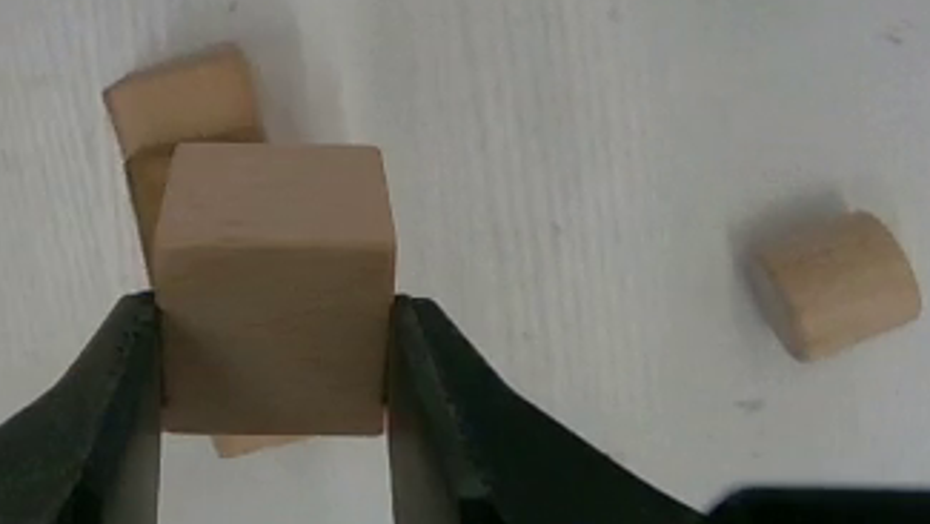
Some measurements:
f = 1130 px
- If the picture were rotated 270 degrees clockwise, would the pale tan cube seen at (270, 267) appear below or above the small pale block seen at (834, 282)?
- Below.
- To crop this photo so the small pale block seen at (834, 282) is cut out but the pale tan cube seen at (270, 267) stays in, which side should be trimmed: right or left?
- Right.
- Does the small pale block seen at (834, 282) fail to be farther from the camera than the pale tan cube seen at (270, 267)?
- No.
